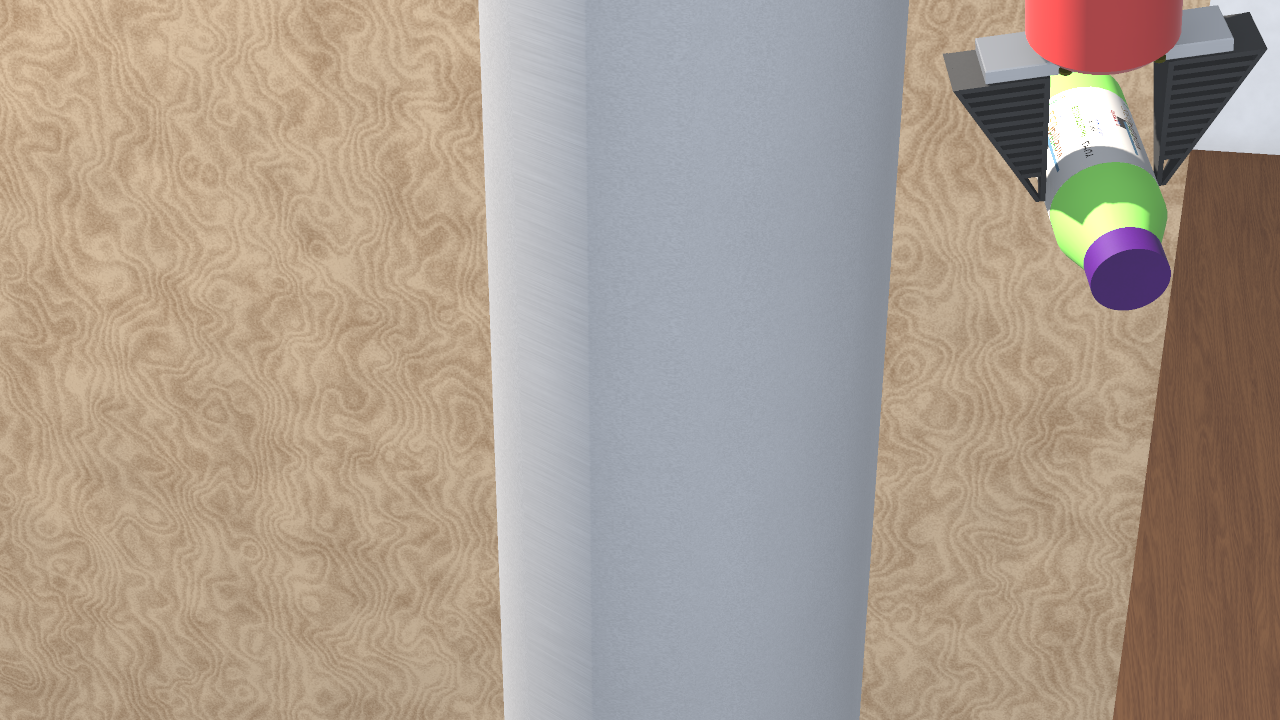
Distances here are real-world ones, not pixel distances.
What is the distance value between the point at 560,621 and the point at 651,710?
0.02 metres

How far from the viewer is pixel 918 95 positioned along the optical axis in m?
0.91

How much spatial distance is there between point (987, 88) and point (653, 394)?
0.44m

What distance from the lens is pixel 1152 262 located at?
76.5cm

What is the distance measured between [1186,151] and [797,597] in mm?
468

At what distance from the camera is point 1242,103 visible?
3565 mm

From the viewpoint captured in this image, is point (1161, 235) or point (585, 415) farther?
point (1161, 235)

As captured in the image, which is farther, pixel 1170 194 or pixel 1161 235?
pixel 1170 194

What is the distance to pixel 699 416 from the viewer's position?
355mm

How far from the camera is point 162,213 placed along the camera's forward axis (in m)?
1.02

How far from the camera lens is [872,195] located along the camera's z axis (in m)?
0.35

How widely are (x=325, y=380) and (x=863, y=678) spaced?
1.059 feet

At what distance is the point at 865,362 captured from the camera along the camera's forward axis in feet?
1.22

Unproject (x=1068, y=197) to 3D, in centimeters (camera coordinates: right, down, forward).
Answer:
(16.4, -6.2, 78.8)

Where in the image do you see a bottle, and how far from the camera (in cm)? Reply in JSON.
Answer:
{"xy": [1104, 192], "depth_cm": 77.9}

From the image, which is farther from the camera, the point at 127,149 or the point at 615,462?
the point at 127,149

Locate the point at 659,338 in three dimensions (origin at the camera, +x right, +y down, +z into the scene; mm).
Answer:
(3, -4, 349)

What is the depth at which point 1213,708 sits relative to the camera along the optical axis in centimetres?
237.8
